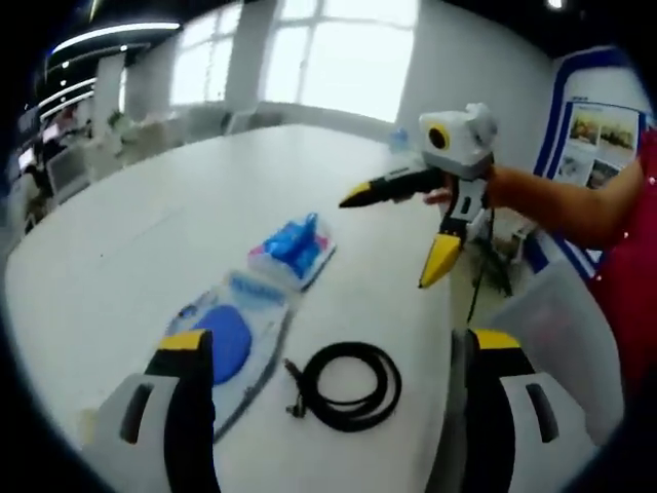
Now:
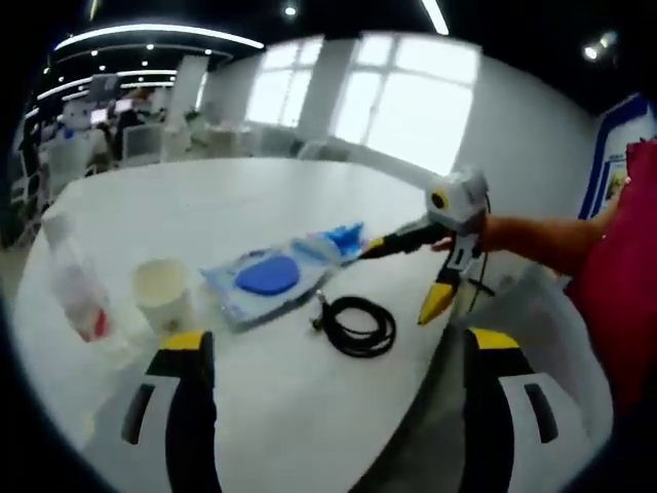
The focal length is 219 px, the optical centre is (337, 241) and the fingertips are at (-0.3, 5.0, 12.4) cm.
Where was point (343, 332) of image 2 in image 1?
[332, 407]
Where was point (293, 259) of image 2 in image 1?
[237, 309]
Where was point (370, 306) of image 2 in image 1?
[358, 349]
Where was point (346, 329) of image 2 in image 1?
[334, 402]
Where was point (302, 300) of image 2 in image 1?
[266, 376]
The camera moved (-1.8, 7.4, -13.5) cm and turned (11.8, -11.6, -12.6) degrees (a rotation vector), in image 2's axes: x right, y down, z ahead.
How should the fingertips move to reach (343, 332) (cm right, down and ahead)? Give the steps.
In image 1: (332, 407)
Lens distortion: too large to triangulate
Depth ≈ 26.2 cm
Right of the camera ≈ 0.8 cm
Down from the camera ≈ 11.6 cm
From the fingertips = (right, down, depth) − fingertips = (0.8, 11.6, 26.2) − (-0.3, 5.0, 12.4) = (1.1, 6.6, 13.8) cm
Between the fingers? no
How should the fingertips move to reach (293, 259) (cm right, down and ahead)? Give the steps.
In image 1: (237, 309)
Lens distortion: large, but it has little effect on this depth
Corrected for the turn = (237, 309) rotated by (-11.8, 11.6, 12.6) degrees = (264, 335)
Shift in y = 335 − 259 = 76 px
Pixels from centre = 335 − 241 = 94 px
Depth = (focal length × move down − pixels from centre × move ahead) ÷ shift = (219 × 7.4 − 94 × (-13.5)) ÷ 76 = (1620.6 − (-1269)) ÷ 76 = 2889.6 ÷ 76 = 38.0 cm
Right of the camera ≈ -7.9 cm
Down from the camera ≈ 3.1 cm
From the fingertips = (right, down, depth) − fingertips = (-7.9, 3.1, 38.0) − (-0.3, 5.0, 12.4) = (-7.6, -1.9, 25.6) cm
Between the fingers? no
